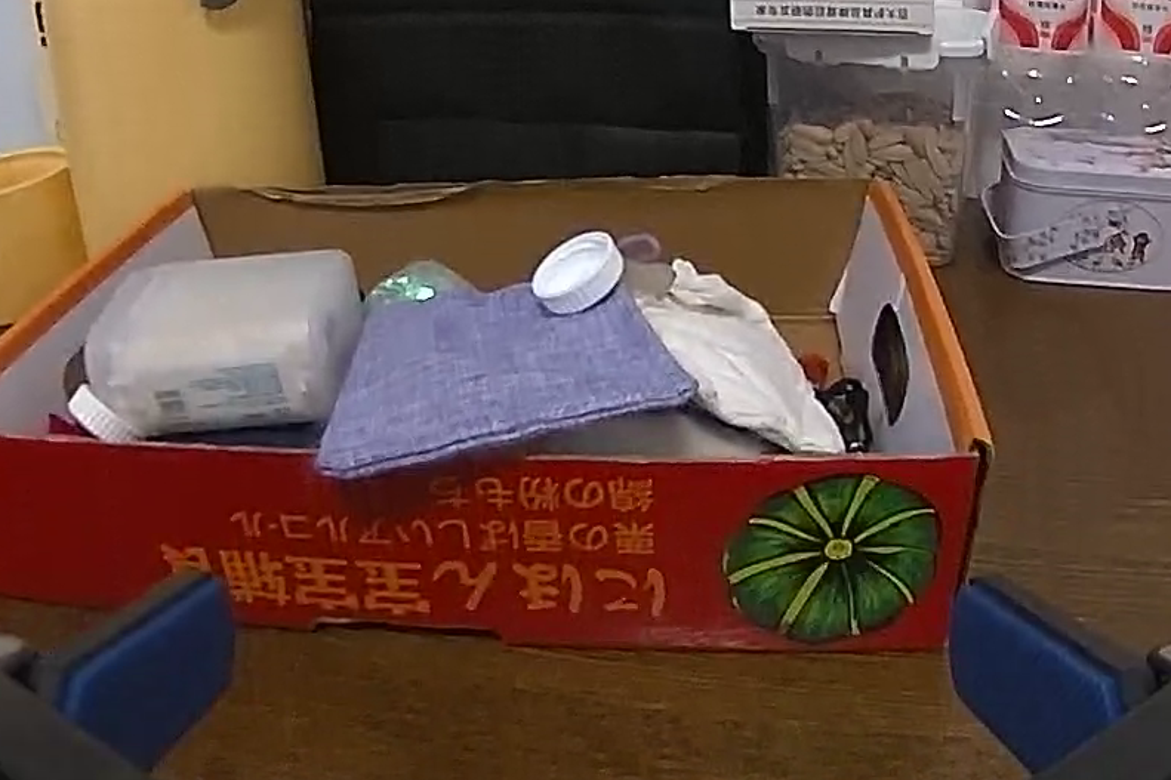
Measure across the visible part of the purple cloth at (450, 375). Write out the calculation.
Actual size ≈ 9.3 cm
Edge pixels: (336, 399), (654, 335)
Apparent size = sqrt((654 - 336)^2 + (399 - 335)^2) = 324 px
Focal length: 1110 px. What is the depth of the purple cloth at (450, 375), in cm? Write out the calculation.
Depth = focal length * actual size / apparent size = 1110 * 9.3 / 324 = 31.9 cm
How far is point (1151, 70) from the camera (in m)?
0.56
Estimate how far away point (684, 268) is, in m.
0.38
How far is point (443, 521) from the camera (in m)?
0.30
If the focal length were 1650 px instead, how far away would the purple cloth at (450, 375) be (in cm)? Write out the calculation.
Depth = focal length * actual size / apparent size = 1650 * 9.3 / 324 = 47.4 cm
